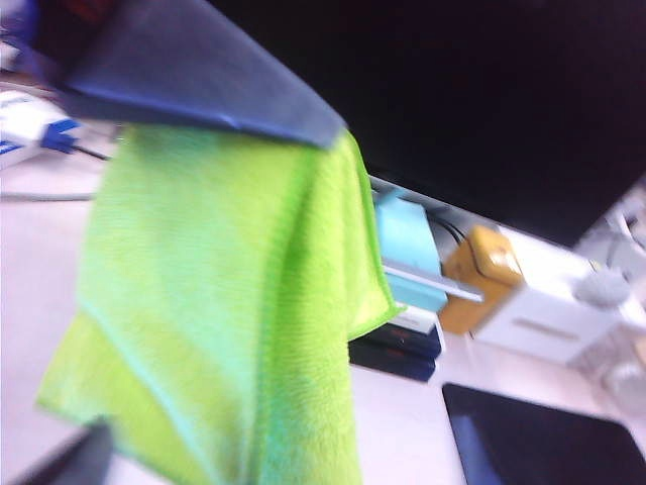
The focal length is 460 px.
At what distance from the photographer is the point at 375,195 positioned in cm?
61.7

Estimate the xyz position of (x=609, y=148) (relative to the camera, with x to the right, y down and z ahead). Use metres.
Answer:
(0.295, -0.098, 0.485)

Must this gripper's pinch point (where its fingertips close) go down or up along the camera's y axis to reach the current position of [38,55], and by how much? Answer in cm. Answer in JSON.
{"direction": "up", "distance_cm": 8.7}

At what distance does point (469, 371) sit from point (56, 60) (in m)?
0.595

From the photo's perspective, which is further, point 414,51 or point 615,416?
point 615,416

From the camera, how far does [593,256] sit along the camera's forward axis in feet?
2.402

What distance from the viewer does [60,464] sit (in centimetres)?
7.7

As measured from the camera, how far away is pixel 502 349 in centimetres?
67.1

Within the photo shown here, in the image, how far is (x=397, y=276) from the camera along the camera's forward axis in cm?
52.5

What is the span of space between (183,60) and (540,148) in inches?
17.59

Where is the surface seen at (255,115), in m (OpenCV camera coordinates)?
(-0.020, -0.034, 0.125)

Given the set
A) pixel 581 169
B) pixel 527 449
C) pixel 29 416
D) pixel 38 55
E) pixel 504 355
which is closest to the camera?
pixel 38 55

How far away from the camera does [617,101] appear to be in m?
0.452

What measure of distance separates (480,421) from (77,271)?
48.1cm

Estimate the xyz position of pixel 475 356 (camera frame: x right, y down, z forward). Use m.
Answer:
(0.203, 0.159, 0.635)

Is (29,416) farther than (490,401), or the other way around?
(490,401)

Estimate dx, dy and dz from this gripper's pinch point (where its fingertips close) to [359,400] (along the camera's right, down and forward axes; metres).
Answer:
(0.043, 0.136, 0.404)

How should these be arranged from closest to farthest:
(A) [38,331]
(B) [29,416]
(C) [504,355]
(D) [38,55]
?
(D) [38,55] < (B) [29,416] < (A) [38,331] < (C) [504,355]

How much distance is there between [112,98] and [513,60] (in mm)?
399

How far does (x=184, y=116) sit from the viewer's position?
0.120m

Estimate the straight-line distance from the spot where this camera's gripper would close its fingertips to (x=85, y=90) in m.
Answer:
0.094

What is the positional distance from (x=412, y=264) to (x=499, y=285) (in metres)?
0.123

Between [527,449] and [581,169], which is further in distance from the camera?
[527,449]

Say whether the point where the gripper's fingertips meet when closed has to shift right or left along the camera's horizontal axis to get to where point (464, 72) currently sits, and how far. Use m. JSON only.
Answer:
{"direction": "right", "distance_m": 0.135}

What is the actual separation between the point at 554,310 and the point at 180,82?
622mm

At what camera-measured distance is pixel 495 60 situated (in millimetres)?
421

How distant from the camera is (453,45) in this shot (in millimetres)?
412
